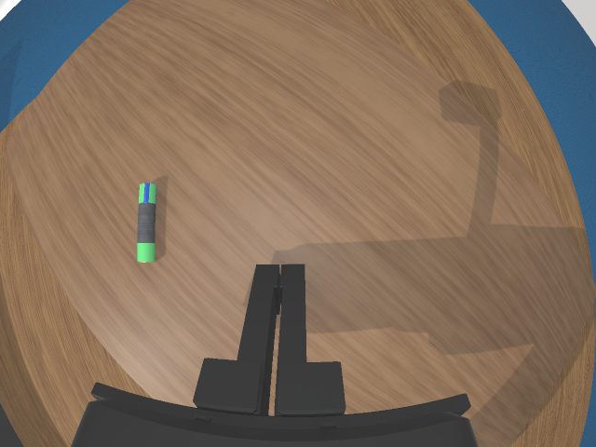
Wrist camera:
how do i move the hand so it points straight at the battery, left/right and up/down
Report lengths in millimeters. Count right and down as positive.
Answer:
-74, -26
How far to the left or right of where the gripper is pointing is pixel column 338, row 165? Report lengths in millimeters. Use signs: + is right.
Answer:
+31
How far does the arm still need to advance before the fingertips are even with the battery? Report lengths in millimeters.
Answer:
11
